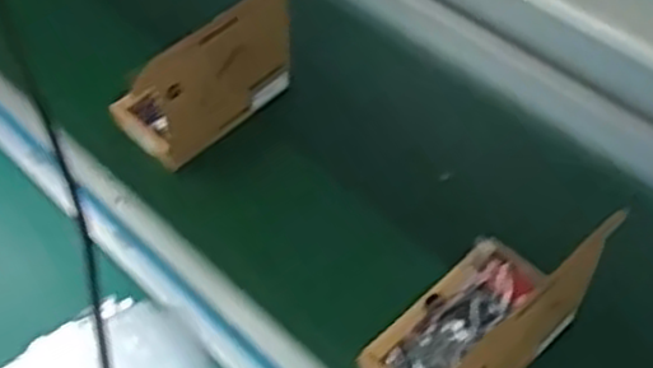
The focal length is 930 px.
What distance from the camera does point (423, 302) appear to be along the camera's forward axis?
2.049 ft

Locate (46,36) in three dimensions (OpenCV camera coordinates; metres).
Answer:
(-0.324, -0.171, 1.079)

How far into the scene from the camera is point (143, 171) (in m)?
0.814

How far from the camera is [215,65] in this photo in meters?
0.691

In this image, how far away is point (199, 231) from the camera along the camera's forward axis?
0.792 meters

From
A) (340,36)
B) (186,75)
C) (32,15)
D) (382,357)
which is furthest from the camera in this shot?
(32,15)

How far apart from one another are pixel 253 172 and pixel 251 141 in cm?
2.6

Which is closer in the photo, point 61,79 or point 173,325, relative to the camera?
point 173,325

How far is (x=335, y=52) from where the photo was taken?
755mm

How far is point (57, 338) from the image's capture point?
25.53 inches

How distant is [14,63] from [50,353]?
55.5 centimetres

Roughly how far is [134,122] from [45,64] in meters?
0.407

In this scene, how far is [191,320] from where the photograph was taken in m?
0.654

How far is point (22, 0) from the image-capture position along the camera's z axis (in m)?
1.040

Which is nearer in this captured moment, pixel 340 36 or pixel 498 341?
pixel 498 341

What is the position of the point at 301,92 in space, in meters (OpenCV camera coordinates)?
(-0.022, -0.077, 0.785)

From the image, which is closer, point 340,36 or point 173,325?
point 173,325

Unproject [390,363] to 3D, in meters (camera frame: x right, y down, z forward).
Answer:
(0.041, 0.117, 0.600)

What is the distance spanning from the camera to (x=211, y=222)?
792mm

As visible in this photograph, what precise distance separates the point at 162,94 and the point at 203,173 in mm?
127

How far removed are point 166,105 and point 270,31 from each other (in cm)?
10.3

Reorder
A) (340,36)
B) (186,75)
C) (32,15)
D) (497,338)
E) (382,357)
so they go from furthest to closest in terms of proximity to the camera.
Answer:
(32,15) → (340,36) → (186,75) → (382,357) → (497,338)

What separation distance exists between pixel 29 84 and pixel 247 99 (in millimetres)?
470
